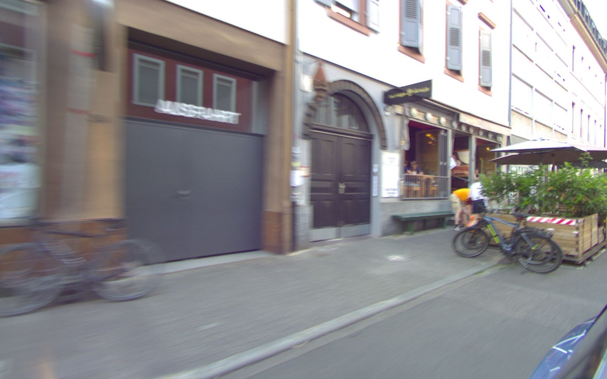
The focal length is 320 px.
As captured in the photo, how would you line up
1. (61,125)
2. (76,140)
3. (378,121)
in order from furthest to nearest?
(378,121) → (61,125) → (76,140)

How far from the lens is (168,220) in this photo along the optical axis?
5291 millimetres

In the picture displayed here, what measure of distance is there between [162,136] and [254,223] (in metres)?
2.28

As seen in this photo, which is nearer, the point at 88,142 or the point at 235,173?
the point at 88,142

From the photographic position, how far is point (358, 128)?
26.2 feet

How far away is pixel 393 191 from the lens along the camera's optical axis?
339 inches

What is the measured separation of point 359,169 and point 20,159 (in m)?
6.43

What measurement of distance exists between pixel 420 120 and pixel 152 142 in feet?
24.8

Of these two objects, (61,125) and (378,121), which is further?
(378,121)

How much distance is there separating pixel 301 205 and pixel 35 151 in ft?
13.7

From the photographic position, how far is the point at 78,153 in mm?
4197

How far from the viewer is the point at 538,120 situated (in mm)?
16765

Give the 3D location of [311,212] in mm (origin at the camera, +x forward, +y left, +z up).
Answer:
(6666, -156, -455)

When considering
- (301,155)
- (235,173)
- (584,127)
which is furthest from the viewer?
(584,127)

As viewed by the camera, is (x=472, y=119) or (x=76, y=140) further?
(x=472, y=119)

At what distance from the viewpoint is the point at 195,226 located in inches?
220

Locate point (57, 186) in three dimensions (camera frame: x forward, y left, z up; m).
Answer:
(4.04, 3.07, 0.03)

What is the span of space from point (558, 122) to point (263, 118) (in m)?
21.0

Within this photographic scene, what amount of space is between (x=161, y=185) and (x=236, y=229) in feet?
5.14

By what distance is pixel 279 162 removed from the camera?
6.26 m

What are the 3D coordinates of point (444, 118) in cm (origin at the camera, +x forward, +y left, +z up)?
(1020, -445, 216)

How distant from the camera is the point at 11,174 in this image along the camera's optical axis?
3905mm

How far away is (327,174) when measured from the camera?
24.4 feet
